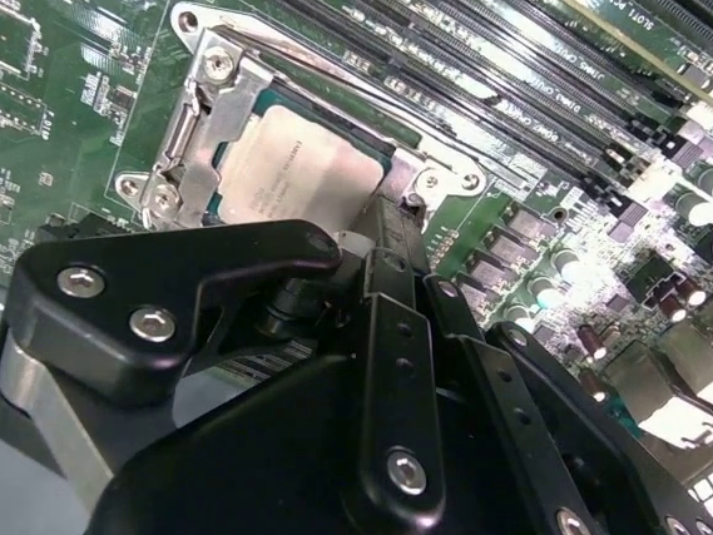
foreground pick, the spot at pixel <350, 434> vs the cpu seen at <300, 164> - the spot at pixel <350, 434>
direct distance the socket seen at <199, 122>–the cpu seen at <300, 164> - 3.2 cm
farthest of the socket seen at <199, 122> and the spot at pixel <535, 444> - the socket seen at <199, 122>
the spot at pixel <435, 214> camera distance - 16.4 cm
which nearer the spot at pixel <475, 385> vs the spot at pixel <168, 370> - the spot at pixel <168, 370>
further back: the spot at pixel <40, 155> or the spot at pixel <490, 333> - the spot at pixel <40, 155>
